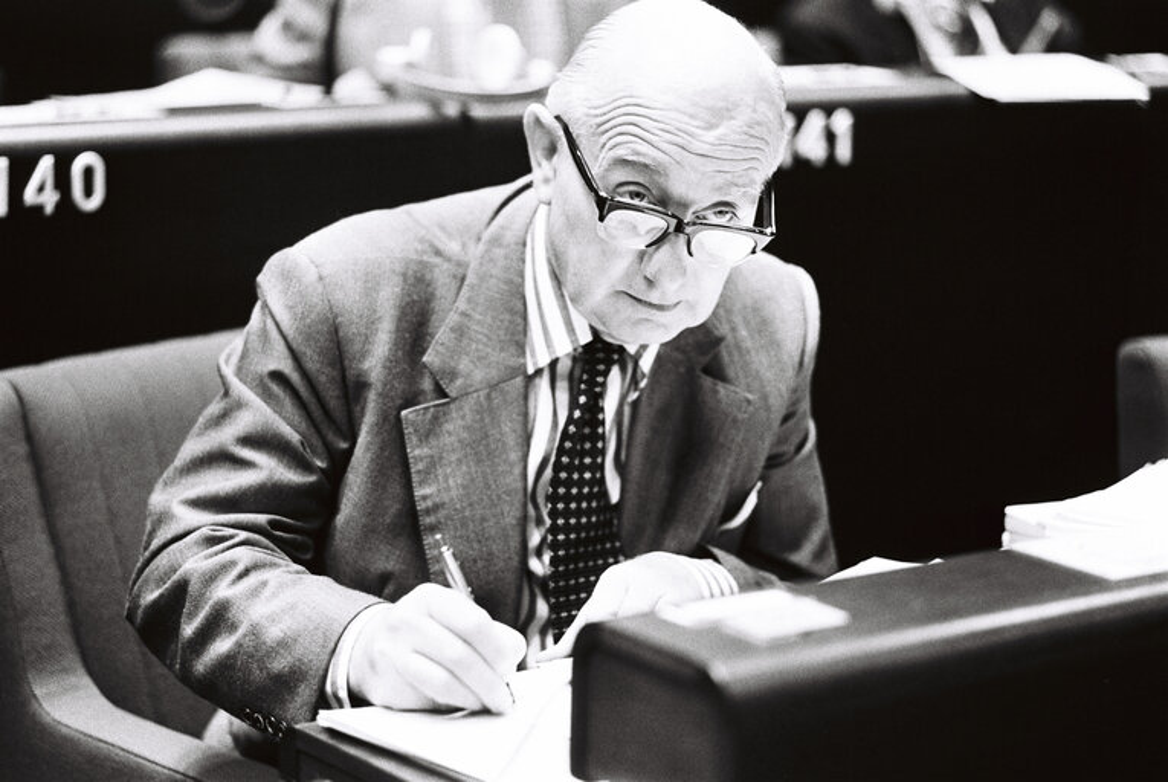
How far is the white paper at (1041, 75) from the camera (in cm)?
493.9
